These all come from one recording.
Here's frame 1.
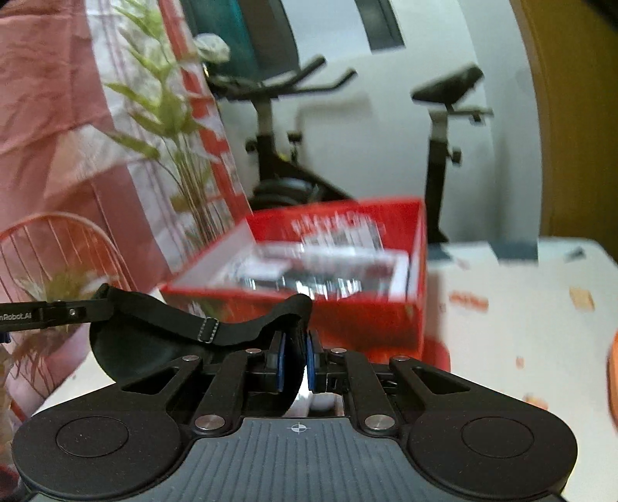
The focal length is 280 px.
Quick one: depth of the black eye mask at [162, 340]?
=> About 181 mm
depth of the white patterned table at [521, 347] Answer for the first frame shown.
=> About 246 mm
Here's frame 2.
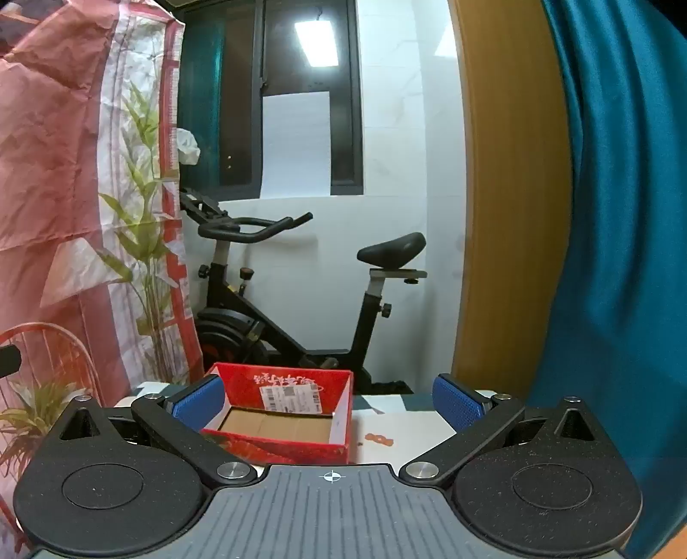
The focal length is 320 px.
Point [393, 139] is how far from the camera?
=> About 1205 mm
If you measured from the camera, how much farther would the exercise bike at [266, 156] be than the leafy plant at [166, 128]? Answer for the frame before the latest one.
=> About 307 mm
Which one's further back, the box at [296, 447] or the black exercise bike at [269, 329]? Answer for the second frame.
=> The black exercise bike
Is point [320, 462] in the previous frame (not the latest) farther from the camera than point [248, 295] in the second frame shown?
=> No
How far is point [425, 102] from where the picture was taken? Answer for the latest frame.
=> About 1100 mm
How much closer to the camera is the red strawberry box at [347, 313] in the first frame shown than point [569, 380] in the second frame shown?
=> 221 mm
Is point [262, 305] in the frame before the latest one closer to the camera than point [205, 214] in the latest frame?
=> Yes
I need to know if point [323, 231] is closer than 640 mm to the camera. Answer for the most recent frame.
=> No
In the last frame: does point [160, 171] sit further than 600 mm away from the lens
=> Yes
